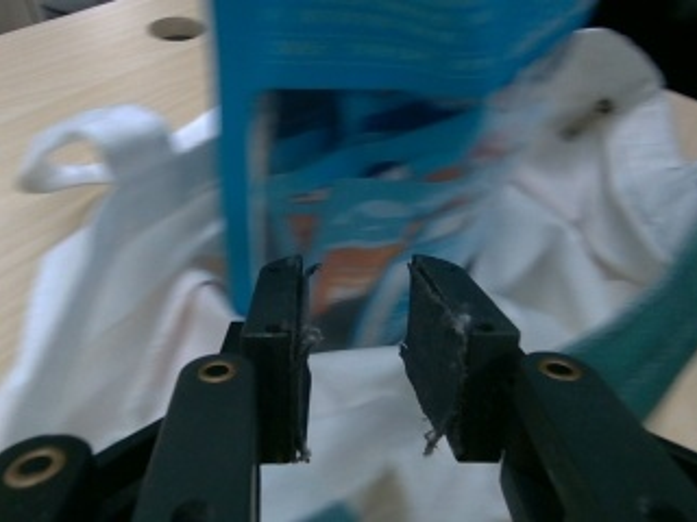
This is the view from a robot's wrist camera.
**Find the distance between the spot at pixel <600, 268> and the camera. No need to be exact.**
Roughly 287 millimetres

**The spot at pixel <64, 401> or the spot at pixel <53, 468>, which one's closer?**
The spot at pixel <53, 468>

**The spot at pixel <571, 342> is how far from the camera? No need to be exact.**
Roughly 227 millimetres

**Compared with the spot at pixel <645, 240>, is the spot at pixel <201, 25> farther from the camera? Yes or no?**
Yes

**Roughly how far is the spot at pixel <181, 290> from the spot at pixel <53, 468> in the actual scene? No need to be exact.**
Roughly 170 millimetres

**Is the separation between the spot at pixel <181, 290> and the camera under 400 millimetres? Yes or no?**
Yes

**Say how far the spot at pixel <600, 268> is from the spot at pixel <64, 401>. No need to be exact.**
Roughly 287 millimetres

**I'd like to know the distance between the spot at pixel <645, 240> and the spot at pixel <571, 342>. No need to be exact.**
Roughly 112 millimetres

